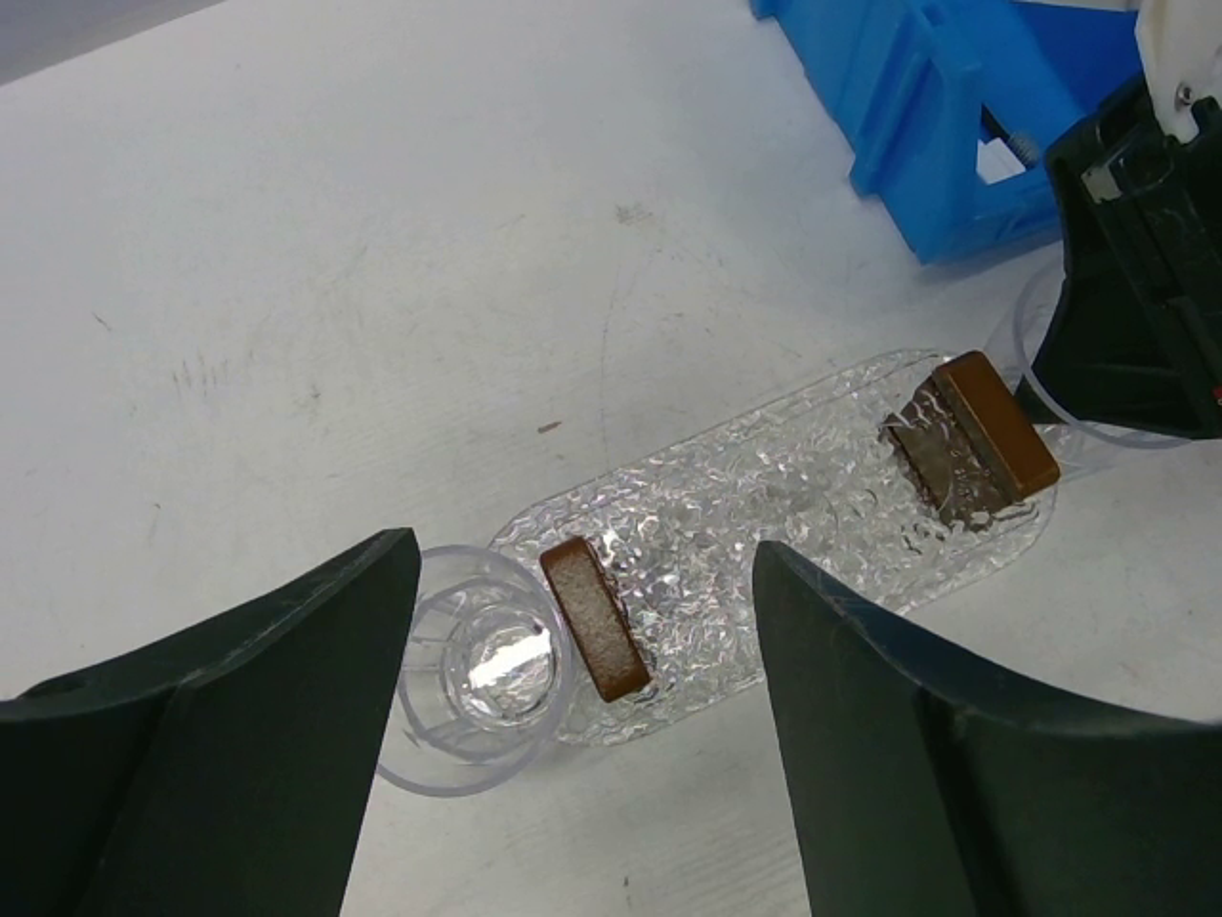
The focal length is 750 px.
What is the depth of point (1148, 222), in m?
0.19
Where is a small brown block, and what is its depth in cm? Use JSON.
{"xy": [583, 591], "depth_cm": 27.1}
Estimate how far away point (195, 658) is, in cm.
8.5
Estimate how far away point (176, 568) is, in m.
0.37
